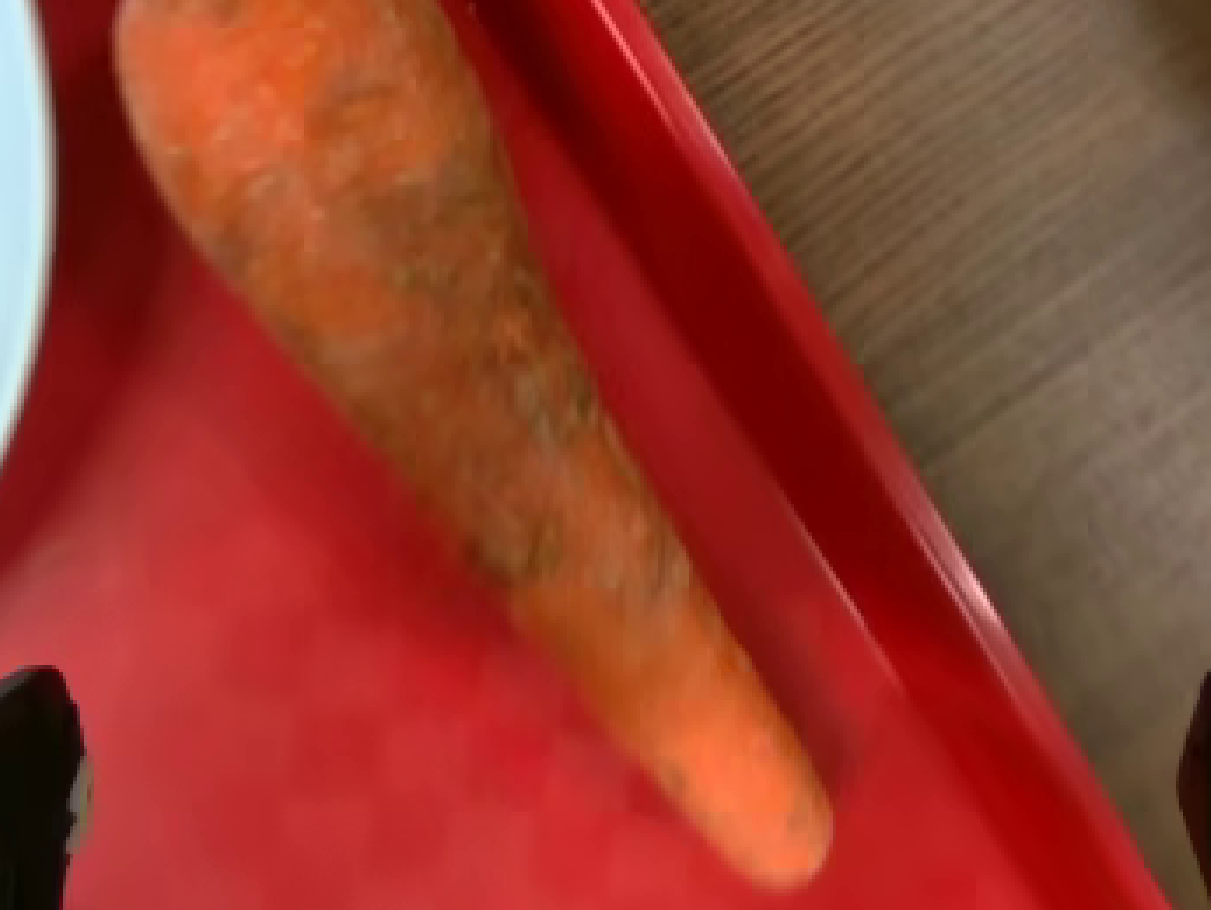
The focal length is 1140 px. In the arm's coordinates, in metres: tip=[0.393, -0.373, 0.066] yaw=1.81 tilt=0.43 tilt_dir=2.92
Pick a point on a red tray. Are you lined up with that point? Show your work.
Red tray: at (372, 796)
Going straight down, the gripper lands at: (565, 581)
Error right in the picture ≈ -0.024 m
Error up in the picture ≈ -0.039 m
Picture right, in the arm's axes = (cos(yaw), sin(yaw)) = (cos(1.81), sin(1.81)) = (-0.237, 0.972)
Picture up, in the arm's axes = (-sin(yaw), cos(yaw)) = (-0.972, -0.237)
Move = error right · picture right + error up · picture up = -0.024 · (-0.237, 0.972) + (-0.039) · (-0.972, -0.237) = (0.044, -0.014) m
New position = tip + move = (0.393, -0.373) + (0.044, -0.014) = (0.437, -0.387) m
Distance to move = √(0.044² + (-0.014)²) = 0.046 m
Lined up (within 0.02 m)? 0.046 ≥ 0.02, so no
